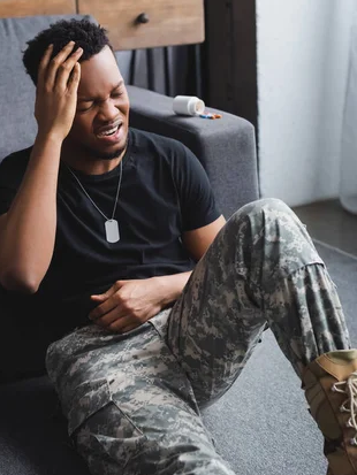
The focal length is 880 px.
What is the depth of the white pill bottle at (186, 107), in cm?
240.6
